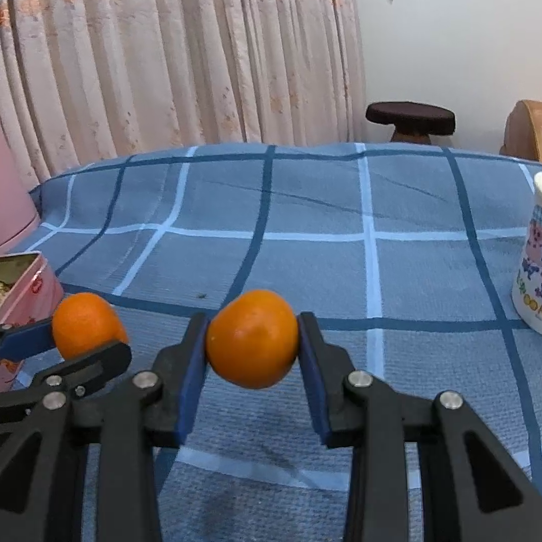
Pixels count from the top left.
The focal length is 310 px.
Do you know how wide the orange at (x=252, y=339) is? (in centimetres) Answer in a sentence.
Side to side, the width of the orange at (x=252, y=339) is about 3.6 cm.
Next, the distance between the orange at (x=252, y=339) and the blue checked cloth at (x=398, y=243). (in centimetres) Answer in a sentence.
The actual distance between the orange at (x=252, y=339) and the blue checked cloth at (x=398, y=243) is close to 20.2 cm.
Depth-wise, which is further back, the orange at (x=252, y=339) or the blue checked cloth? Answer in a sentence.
Checking the orange at (x=252, y=339) against the blue checked cloth, the farther from the camera turns out to be the blue checked cloth.
